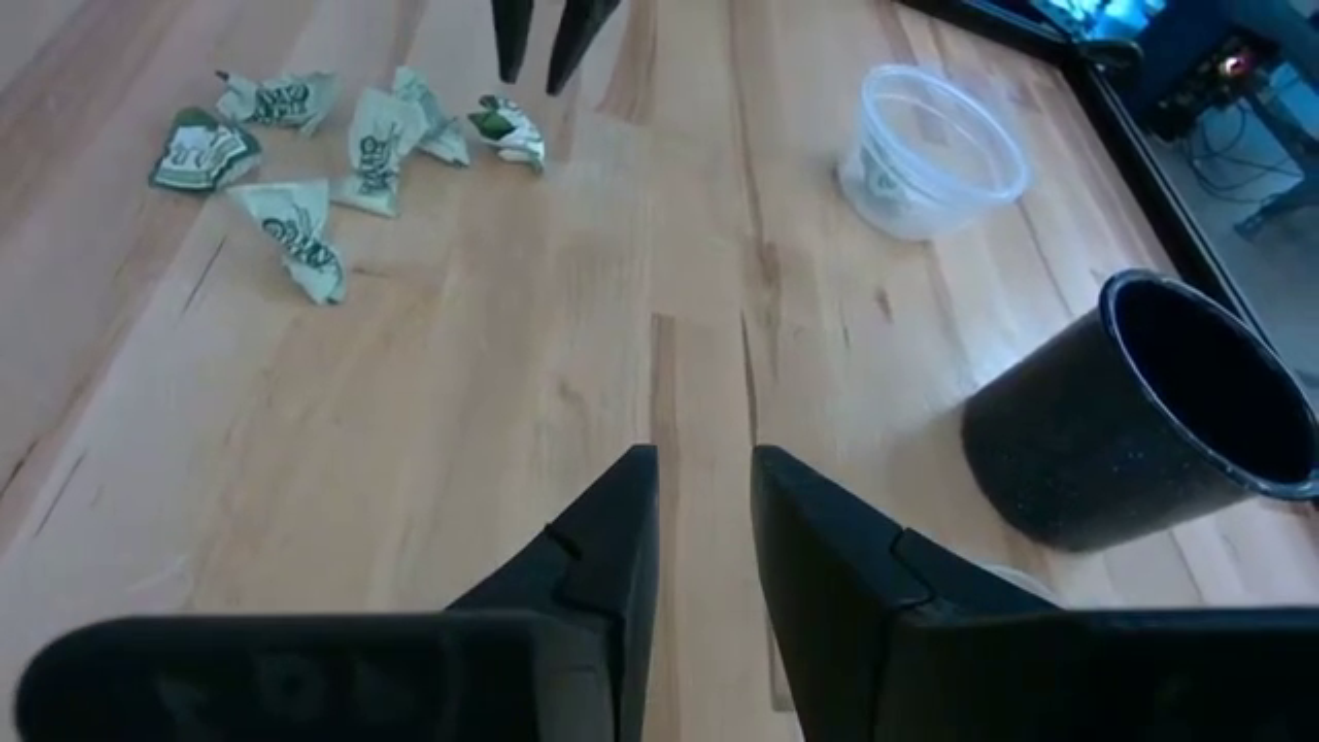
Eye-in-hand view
Query: How much distance separates the camera from the black mug? Reply in plain English.
Result: By my estimate, the black mug is 23.6 cm from the camera.
Query: Estimate the green wrapper located at [213, 151]'s real width, not how big it looks in the image. Reply in plain English.
Result: The estimated width of the green wrapper located at [213, 151] is 3.0 cm.
